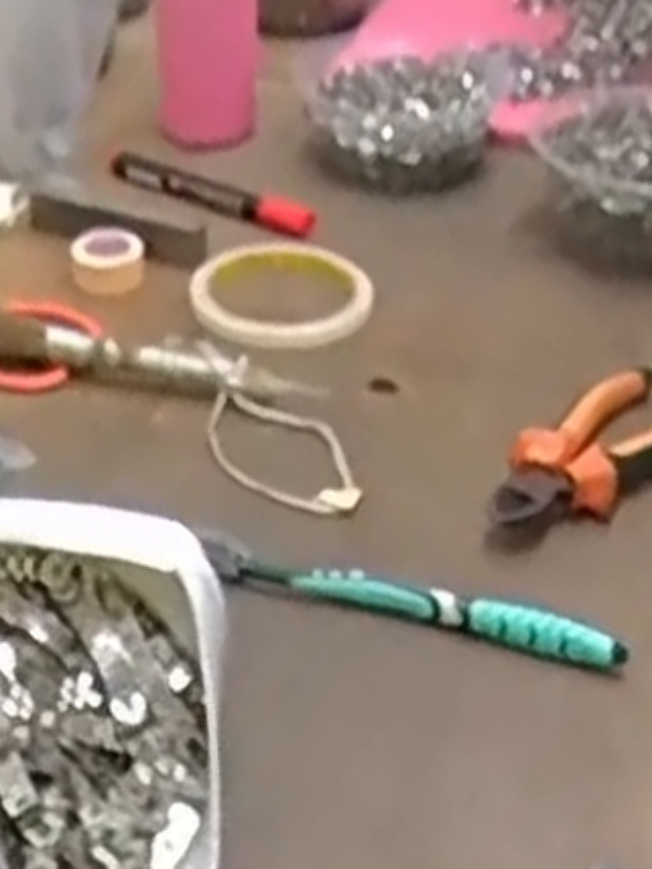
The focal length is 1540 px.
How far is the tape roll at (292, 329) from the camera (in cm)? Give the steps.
Endpoints: (187, 295), (374, 295)
Physical span ≈ 10.3 cm
Apparent span = 374 - 187 = 187 px
Distance = focal length × physical span / apparent span = 1540 × 10.3 / 187 = 84.8 cm
